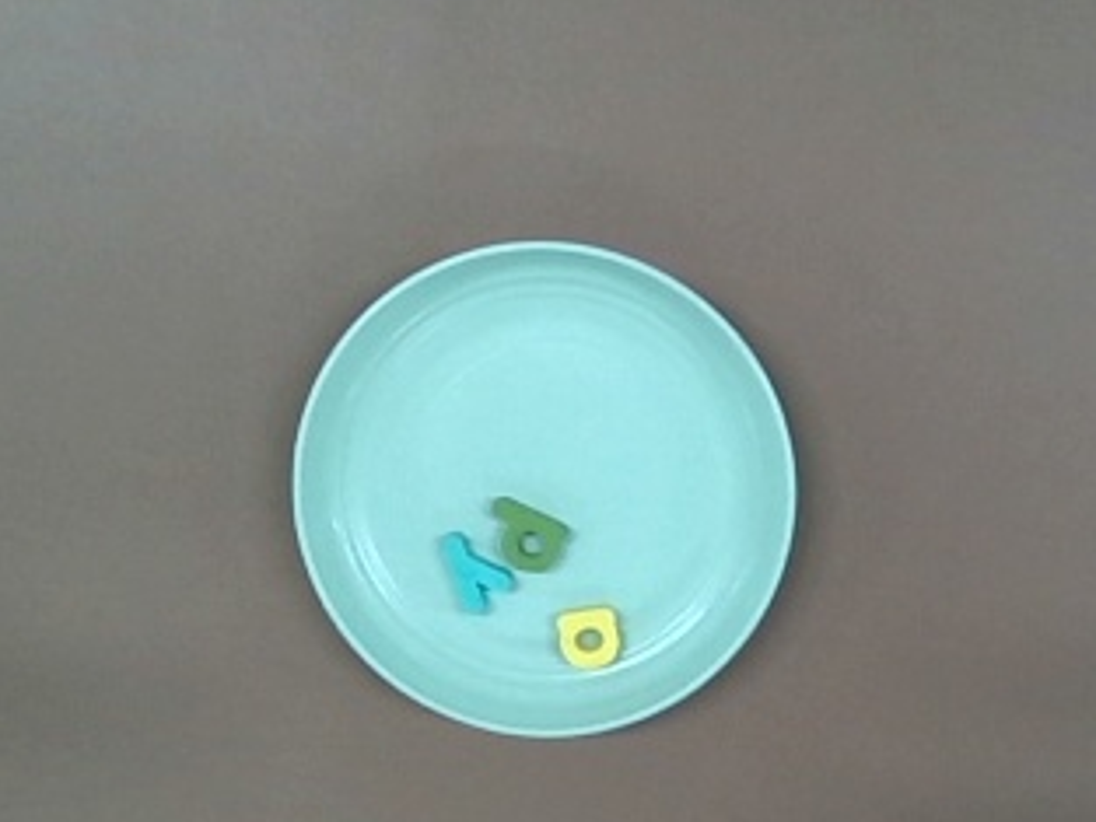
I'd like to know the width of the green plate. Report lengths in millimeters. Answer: 197
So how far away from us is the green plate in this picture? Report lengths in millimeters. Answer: 542
